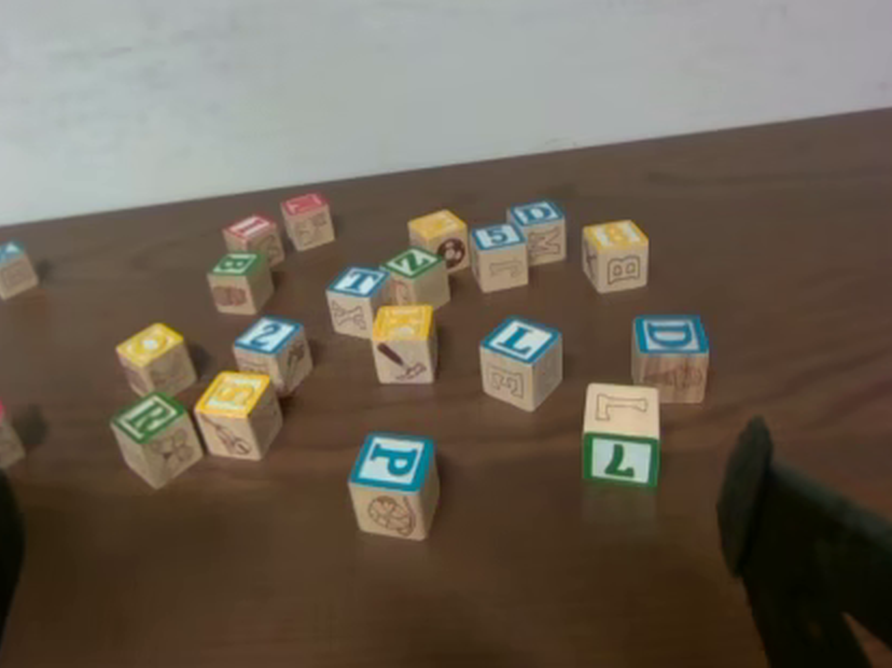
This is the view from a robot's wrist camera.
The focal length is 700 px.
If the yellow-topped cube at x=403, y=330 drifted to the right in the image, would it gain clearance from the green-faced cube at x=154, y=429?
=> yes
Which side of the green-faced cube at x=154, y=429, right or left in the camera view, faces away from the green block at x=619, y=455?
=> left
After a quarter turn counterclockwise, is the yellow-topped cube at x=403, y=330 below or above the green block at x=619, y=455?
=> below
